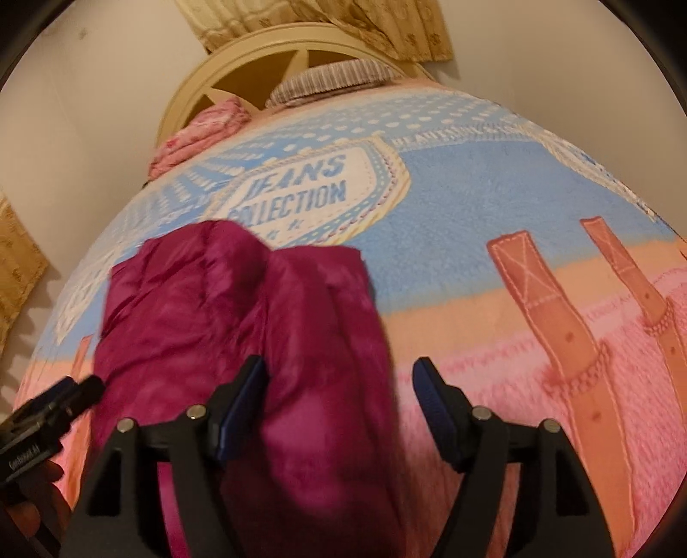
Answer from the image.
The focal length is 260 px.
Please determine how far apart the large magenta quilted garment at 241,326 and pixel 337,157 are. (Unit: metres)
They're about 0.349 m apart.
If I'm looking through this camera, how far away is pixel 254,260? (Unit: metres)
The depth is 0.161 m.
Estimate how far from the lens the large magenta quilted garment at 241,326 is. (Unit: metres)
0.135 m, roughly.
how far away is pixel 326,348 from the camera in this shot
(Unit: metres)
I'd say 0.118 m.
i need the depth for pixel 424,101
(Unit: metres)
It's 0.567 m away.
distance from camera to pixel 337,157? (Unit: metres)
0.387 m, roughly.
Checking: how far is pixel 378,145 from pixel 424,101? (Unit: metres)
Estimated: 0.391 m.
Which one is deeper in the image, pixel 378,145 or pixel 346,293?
Pixel 378,145 lies farther out.
